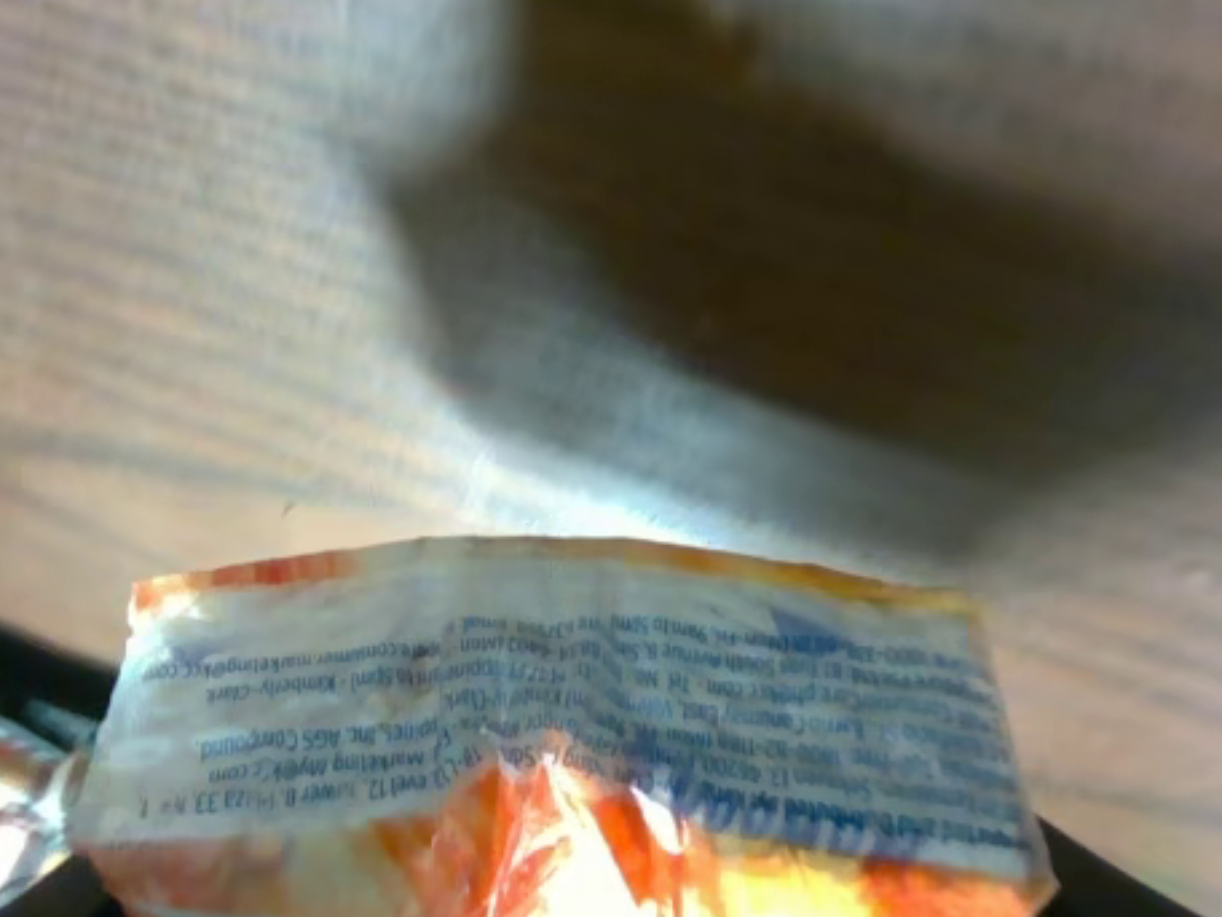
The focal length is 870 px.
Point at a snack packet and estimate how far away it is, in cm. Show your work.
Location: (470, 744)
Edge pixels: (97, 748), (1008, 748)
Size in the image = 1008 − 97 = 911 px
True size ≈ 6.8 cm
Distance from the camera = focal length × true size / size in the image = 870 × 6.8 / 911 = 6.5 cm
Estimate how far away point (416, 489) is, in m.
0.125
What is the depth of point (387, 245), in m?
0.084
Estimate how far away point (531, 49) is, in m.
0.063
